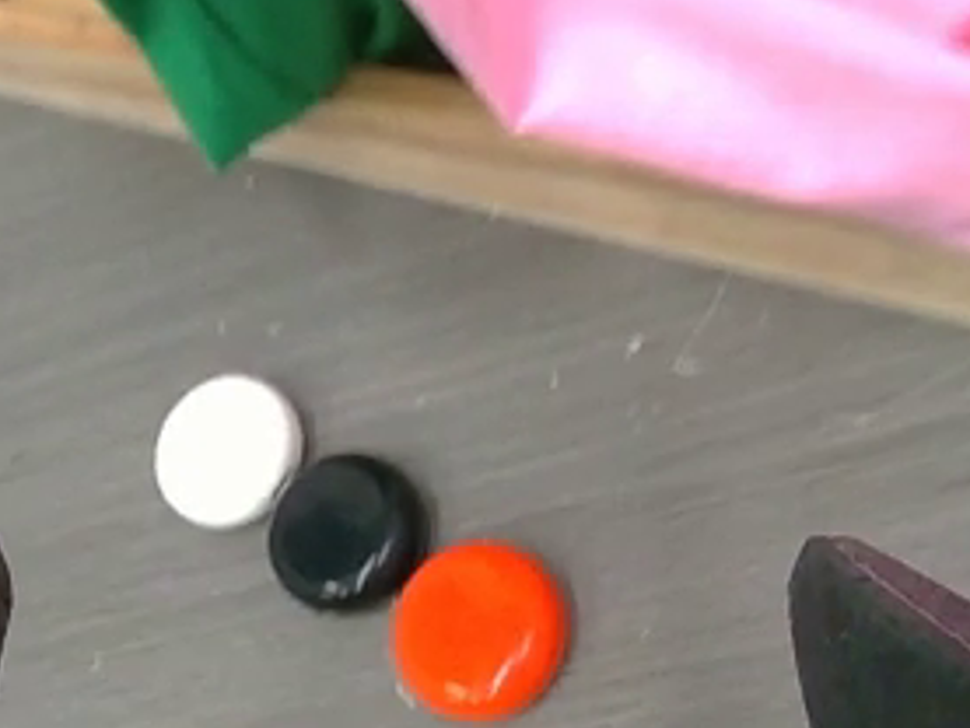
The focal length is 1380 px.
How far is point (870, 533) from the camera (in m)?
0.362
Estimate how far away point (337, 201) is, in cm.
47.8
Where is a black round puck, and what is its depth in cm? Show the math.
Position in the image: (348, 526)
Opposite edges: (271, 533), (425, 533)
Span in pixels = 425 - 271 = 154 px
Physical span ≈ 4.8 cm
Distance = focal length × physical span / span in pixels = 1380 × 4.8 / 154 = 43.0 cm
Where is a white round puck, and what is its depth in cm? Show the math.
Position in the image: (232, 439)
Opposite edges: (181, 517), (269, 386)
Span in pixels = √((269 - 181)² + (517 - 386)²) = 158 px
Physical span ≈ 5.0 cm
Distance = focal length × physical span / span in pixels = 1380 × 5.0 / 158 = 43.7 cm
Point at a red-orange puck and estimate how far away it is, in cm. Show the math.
Position in the image: (481, 621)
Opposite edges: (481, 544), (481, 719)
Span in pixels = 719 - 544 = 175 px
Physical span ≈ 4.8 cm
Distance = focal length × physical span / span in pixels = 1380 × 4.8 / 175 = 37.9 cm
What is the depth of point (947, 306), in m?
0.368
